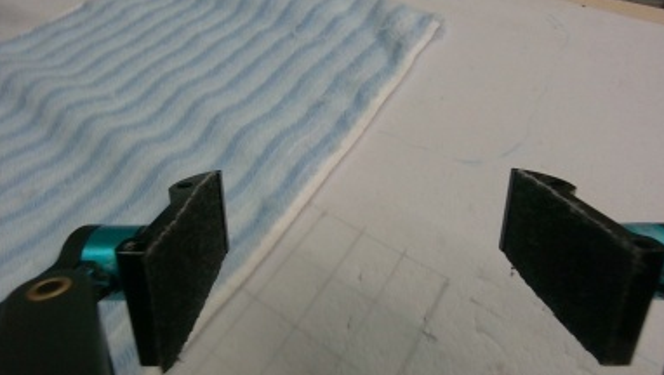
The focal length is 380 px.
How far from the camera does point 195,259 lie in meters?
0.083

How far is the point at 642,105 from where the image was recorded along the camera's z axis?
21.2 centimetres

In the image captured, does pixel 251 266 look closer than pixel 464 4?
Yes

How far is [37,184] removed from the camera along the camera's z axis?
180 mm

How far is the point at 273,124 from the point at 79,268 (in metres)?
0.148

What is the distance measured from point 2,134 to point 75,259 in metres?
0.194

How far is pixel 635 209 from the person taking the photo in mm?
169

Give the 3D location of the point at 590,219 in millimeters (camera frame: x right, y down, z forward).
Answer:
(50, 6, 74)

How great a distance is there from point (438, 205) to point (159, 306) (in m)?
0.132

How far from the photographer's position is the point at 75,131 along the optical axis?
0.203m

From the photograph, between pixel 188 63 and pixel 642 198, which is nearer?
pixel 642 198

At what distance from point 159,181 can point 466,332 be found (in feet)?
0.491

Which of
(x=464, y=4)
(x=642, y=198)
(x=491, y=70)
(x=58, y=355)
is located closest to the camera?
(x=58, y=355)

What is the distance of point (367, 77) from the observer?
0.231 metres

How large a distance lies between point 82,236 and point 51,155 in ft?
0.515

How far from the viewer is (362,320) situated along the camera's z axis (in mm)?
140

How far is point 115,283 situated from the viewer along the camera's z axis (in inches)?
2.62

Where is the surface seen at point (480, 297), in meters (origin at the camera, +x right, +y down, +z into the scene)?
(0.056, 0.042, 0.145)

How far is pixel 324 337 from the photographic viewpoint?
0.447ft

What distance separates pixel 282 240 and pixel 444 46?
0.177 meters

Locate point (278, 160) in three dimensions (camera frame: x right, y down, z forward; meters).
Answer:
(-0.027, -0.014, 0.189)

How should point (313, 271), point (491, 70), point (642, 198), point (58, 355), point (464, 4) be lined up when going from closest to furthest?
point (58, 355)
point (313, 271)
point (642, 198)
point (491, 70)
point (464, 4)
